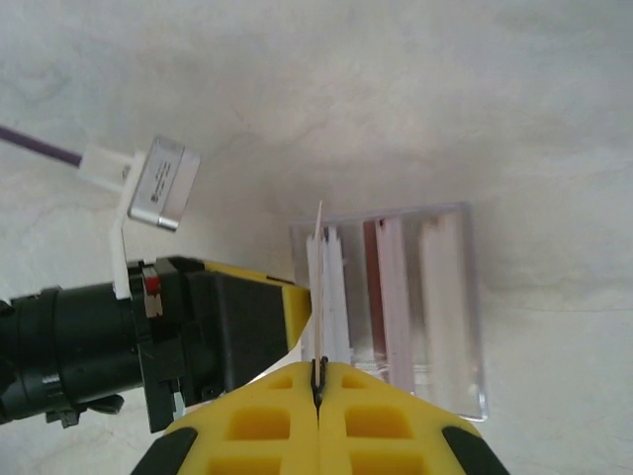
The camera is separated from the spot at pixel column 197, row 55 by 302 millimetres.
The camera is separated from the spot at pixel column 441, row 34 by 235 millimetres.
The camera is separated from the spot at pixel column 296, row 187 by 276 millimetres.
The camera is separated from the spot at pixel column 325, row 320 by 211 millimetres.
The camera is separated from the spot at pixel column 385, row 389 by 75 millimetres.
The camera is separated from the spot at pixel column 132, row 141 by 332 millimetres.
